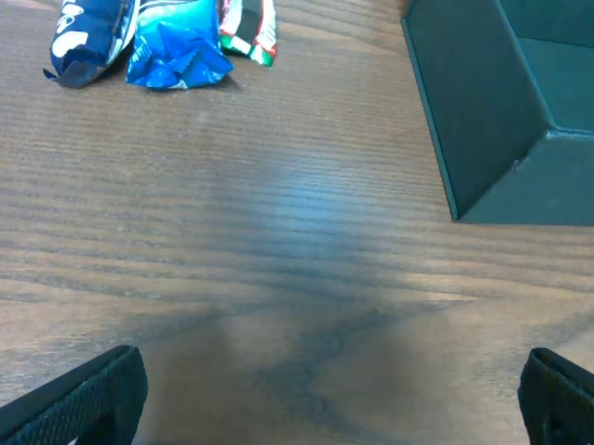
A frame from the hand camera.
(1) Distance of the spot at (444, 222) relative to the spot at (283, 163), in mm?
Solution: ~96 mm
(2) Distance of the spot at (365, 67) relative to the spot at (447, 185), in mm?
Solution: ~103 mm
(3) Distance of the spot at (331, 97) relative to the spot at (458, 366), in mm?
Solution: ~171 mm
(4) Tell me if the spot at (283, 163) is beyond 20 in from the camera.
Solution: no
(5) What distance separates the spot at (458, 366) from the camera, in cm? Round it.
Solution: ~19 cm
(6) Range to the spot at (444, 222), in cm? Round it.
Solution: ~22 cm
